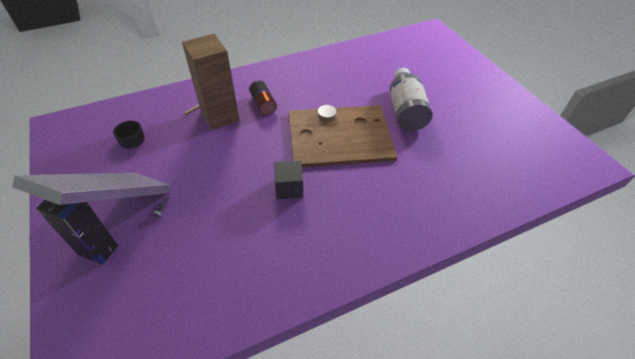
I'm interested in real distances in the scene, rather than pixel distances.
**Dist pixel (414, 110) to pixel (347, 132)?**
~4.5 in

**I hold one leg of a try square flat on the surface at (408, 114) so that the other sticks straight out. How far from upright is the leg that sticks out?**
~90°

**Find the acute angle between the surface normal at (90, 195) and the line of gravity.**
~90°

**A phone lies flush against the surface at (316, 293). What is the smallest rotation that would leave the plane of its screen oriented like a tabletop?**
~0°

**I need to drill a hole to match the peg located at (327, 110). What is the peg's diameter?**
~1.2 in

